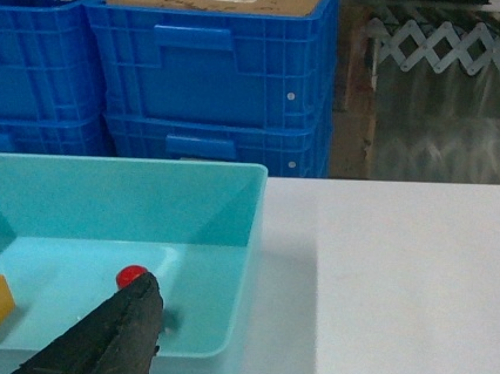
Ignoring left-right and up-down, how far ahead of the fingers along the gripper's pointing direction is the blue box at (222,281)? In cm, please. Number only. 27.3
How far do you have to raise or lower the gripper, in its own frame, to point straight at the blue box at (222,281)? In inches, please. down by 9.4
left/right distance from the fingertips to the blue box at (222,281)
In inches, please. left by 3.8
